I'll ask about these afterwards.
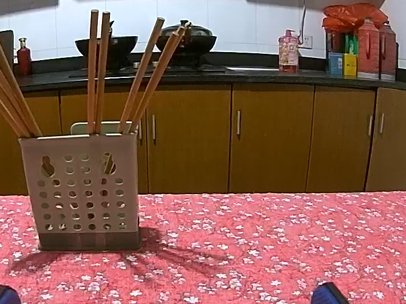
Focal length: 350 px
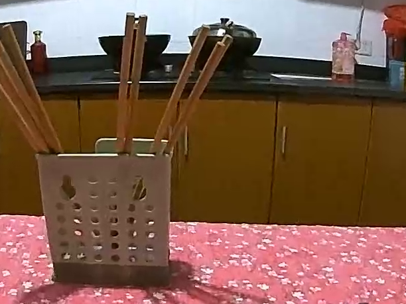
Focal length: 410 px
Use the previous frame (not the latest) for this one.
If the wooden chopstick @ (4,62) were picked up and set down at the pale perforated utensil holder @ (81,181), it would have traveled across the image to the right.
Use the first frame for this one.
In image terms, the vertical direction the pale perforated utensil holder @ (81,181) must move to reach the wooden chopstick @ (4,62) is up.
